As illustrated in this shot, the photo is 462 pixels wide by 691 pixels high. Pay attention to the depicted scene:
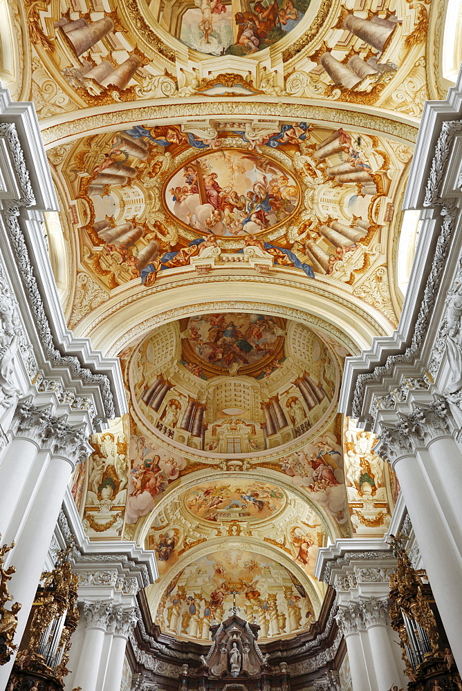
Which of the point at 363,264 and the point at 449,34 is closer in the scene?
the point at 449,34

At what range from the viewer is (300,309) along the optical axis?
13820 millimetres

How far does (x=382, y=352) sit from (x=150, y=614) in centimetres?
1294

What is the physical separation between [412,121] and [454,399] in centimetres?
516

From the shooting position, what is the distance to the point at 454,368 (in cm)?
952

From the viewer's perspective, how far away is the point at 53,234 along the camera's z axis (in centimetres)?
1276

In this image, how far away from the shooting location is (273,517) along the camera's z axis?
827 inches

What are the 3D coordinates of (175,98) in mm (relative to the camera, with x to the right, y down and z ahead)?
(-1117, -4961, 11312)

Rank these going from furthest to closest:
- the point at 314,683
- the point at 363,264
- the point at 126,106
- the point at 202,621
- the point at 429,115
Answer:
the point at 202,621
the point at 314,683
the point at 363,264
the point at 126,106
the point at 429,115

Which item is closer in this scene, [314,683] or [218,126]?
[218,126]

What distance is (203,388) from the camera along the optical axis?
1872 cm

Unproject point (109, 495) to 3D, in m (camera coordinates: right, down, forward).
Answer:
(-3.64, 4.51, 16.91)

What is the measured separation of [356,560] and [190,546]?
26.3 ft

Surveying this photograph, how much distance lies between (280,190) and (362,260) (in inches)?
101

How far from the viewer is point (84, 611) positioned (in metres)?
14.1

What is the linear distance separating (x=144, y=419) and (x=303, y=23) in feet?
37.7

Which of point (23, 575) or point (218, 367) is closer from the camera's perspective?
point (23, 575)

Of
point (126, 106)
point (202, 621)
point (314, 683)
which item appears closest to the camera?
point (126, 106)

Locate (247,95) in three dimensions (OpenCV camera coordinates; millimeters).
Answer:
(344, -5069, 11430)

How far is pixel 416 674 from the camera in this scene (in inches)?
384

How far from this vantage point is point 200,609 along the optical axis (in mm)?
21734

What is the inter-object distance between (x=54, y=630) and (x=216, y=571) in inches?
513

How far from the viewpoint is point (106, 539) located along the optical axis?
16250 mm
